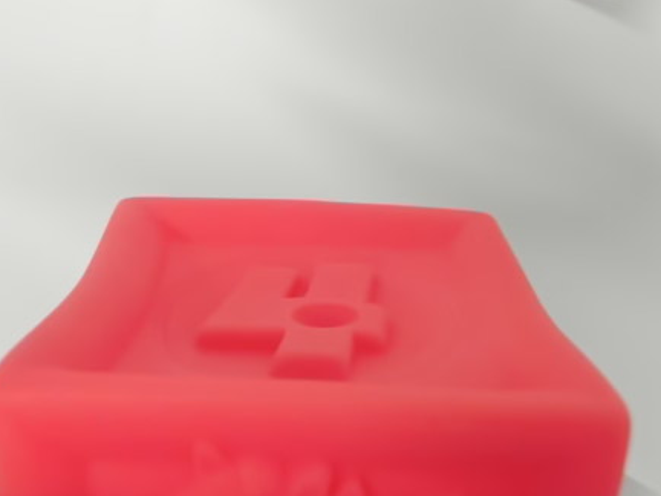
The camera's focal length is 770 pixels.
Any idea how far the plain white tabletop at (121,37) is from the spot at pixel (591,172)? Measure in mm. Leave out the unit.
154
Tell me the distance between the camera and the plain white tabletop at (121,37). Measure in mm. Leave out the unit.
235
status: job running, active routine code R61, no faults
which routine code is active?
the active routine code is R61.
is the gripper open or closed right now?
i can't tell, since no gripper fingers are visible in the photo.
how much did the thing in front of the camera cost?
i can't tell its price from a photo.
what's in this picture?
a close-up of a red, rubbery-looking block with a recessed top and a raised number 4 with a round hole in it, against a plain pale grey-white background.
